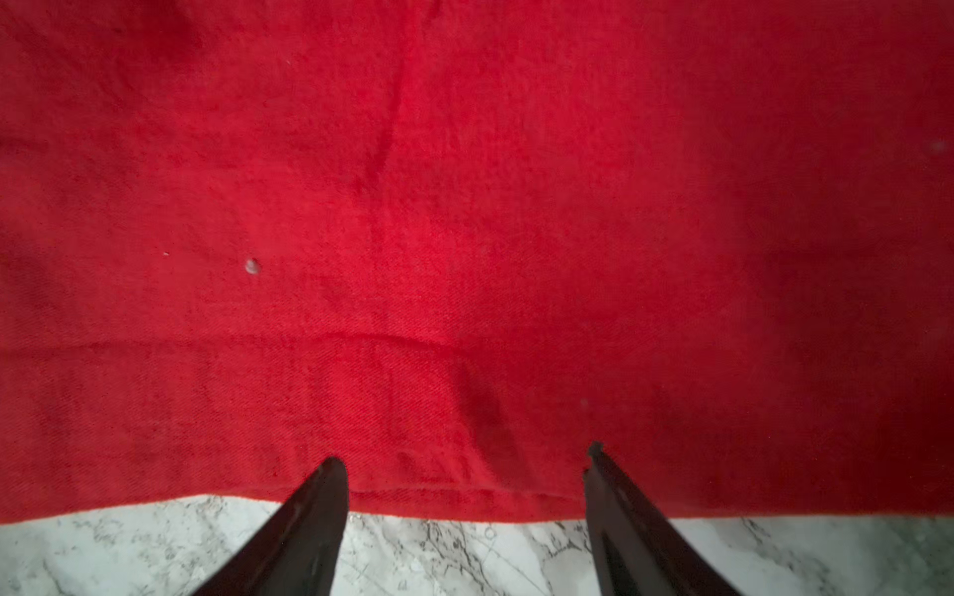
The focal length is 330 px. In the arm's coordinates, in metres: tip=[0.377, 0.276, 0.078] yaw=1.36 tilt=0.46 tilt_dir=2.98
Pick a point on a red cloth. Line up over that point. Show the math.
Red cloth: pixel (584, 222)
Spot straight below the gripper: (470, 423)
Offset right in the picture ≈ 0.042 m
Offset up in the picture ≈ 0.075 m
Picture right, in the arm's axes = (cos(yaw), sin(yaw)) = (cos(1.36), sin(1.36)) = (0.209, 0.978)
Picture up, in the arm's axes = (-sin(yaw), cos(yaw)) = (-0.978, 0.209)
Move = offset right × picture right + offset up × picture up = 0.042 × (0.209, 0.978) + 0.075 × (-0.978, 0.209) = (-0.065, 0.057) m
Goal = tip + move = (0.377, 0.276) + (-0.065, 0.057) = (0.312, 0.333) m
Length of the move = √((-0.065)² + 0.057²) = 0.086 m
Lined up already (within 0.02 m)? 0.086 ≥ 0.02, so no
